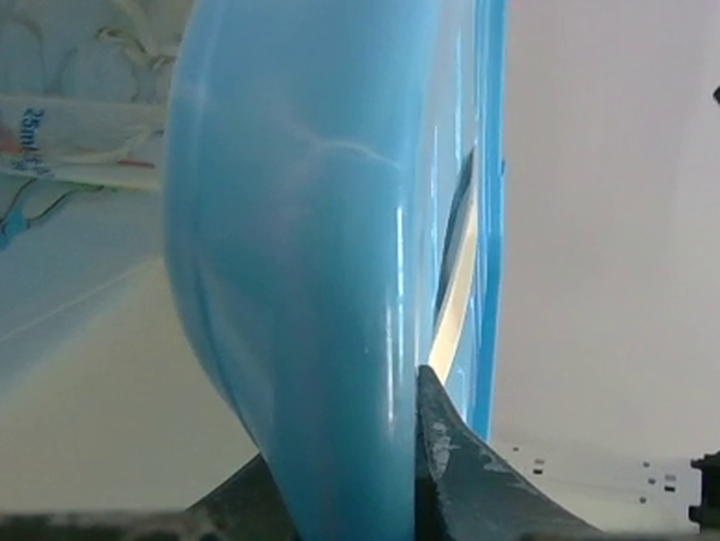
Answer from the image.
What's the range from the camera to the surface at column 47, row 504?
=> 36.0cm
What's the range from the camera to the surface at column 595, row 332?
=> 88.7cm
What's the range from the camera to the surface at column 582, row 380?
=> 93.0cm
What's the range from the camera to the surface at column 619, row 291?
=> 84.6cm
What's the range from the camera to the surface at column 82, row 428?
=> 37.8cm
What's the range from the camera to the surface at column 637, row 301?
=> 84.2cm
